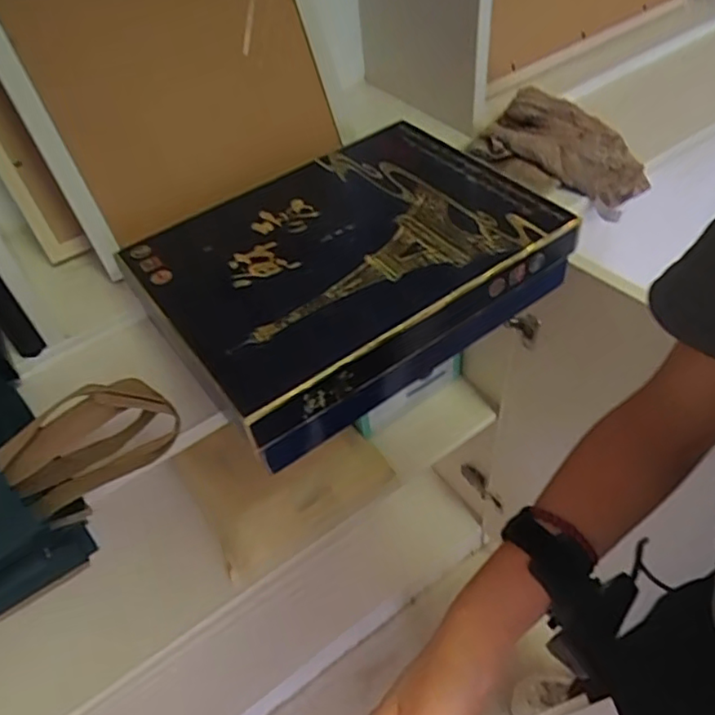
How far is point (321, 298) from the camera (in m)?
0.580
